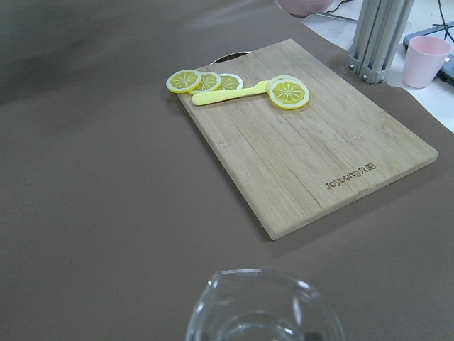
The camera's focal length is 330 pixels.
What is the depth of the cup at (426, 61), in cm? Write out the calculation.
Real span ~ 10.1 cm
Endpoints: (420, 87), (432, 36)
Apparent span = sqrt((432 - 420)**2 + (87 - 36)**2) = 52 px
Distance = focal length * real span / apparent span = 330 * 10.1 / 52 = 64.1 cm
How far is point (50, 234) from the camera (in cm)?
37.6
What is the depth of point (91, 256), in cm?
35.5
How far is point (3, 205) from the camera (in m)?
0.406
